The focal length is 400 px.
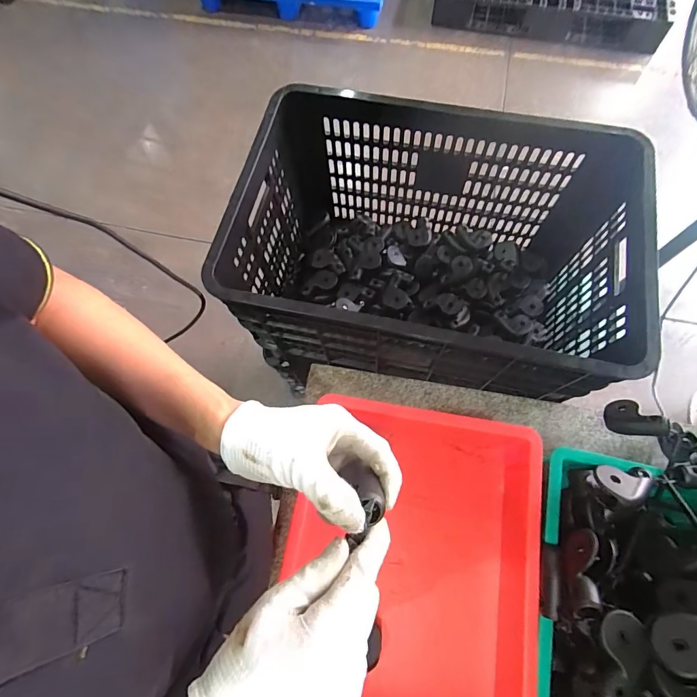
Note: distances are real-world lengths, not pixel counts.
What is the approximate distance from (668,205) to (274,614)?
249.3 centimetres

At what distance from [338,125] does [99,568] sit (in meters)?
0.645

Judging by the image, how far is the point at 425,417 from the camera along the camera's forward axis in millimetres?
474

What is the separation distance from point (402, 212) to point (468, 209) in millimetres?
128

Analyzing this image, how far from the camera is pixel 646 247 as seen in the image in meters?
0.508

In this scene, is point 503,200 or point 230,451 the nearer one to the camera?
point 230,451

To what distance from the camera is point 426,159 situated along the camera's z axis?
64.2 cm

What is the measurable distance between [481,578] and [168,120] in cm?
211.6

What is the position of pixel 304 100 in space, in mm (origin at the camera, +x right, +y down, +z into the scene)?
(-67, -373, 596)

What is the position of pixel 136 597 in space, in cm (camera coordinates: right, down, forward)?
(-10.4, 12.2, 19.9)

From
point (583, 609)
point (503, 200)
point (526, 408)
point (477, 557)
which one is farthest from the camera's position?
point (503, 200)

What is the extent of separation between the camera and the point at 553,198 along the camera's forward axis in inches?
25.53

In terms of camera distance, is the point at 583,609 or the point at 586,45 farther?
the point at 586,45

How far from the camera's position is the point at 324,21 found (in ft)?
5.989

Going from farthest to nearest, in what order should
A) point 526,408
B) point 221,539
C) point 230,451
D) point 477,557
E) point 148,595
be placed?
point 526,408, point 477,557, point 221,539, point 230,451, point 148,595

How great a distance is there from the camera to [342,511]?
254 millimetres

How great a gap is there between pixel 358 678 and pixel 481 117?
637mm

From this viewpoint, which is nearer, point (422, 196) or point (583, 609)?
point (583, 609)

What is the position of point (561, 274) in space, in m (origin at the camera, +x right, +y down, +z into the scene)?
(0.383, -0.133, 0.708)

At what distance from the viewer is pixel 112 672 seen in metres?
0.185

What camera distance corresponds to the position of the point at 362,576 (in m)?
0.240

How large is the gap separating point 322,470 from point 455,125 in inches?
21.15

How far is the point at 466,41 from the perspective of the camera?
1658mm
